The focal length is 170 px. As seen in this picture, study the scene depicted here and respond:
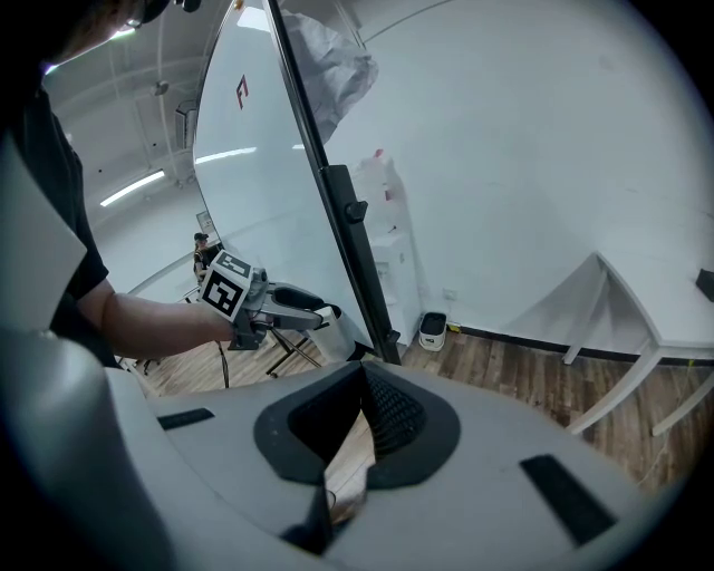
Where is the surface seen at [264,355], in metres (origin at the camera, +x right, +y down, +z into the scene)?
(-1.049, 0.814, 1.653)

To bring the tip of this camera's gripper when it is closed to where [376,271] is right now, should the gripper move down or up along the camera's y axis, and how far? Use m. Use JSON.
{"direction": "up", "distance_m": 0.068}

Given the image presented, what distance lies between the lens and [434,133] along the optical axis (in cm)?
66.3

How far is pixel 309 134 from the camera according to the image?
15.8 centimetres

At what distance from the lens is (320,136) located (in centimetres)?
16.4

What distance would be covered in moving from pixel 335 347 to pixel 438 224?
93.4 cm

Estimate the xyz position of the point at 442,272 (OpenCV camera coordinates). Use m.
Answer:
(0.564, -0.066, 1.069)

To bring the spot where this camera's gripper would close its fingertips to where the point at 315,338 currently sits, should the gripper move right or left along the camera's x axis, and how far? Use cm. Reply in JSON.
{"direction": "left", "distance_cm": 7.8}

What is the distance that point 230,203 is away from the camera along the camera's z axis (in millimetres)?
458

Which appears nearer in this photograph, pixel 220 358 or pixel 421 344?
pixel 421 344

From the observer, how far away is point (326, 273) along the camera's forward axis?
0.29 metres

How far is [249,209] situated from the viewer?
0.37 meters

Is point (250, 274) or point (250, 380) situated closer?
point (250, 274)

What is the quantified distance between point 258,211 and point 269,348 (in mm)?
1842

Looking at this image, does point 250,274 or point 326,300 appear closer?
point 250,274

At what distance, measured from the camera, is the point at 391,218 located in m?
1.02

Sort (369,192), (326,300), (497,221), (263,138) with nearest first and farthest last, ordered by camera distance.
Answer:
(263,138) → (326,300) → (497,221) → (369,192)

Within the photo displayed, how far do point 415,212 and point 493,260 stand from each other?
0.55 metres

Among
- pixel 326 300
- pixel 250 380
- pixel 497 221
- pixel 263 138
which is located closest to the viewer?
pixel 263 138

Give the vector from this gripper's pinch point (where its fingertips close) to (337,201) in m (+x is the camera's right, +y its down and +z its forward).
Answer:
(-0.017, -0.144, 0.071)

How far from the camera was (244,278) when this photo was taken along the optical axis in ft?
0.72

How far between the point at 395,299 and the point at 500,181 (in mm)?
906

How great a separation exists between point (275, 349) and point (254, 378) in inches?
14.96

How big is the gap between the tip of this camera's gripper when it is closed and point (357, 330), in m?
0.22

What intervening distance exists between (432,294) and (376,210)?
730 mm

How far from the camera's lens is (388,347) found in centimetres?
28.8

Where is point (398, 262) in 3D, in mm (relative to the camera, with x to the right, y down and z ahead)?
(248, -123, 1023)
